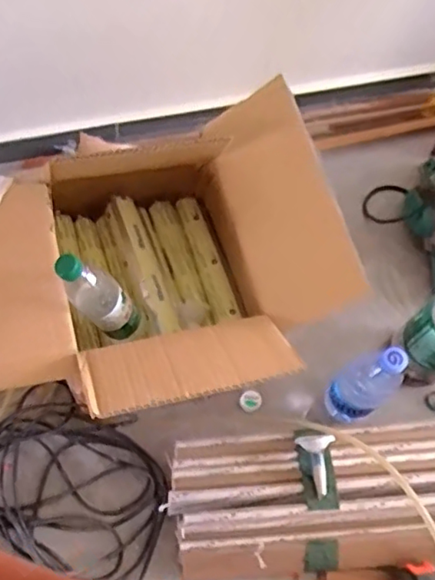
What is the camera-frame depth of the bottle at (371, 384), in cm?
85.6
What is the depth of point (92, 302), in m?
0.779
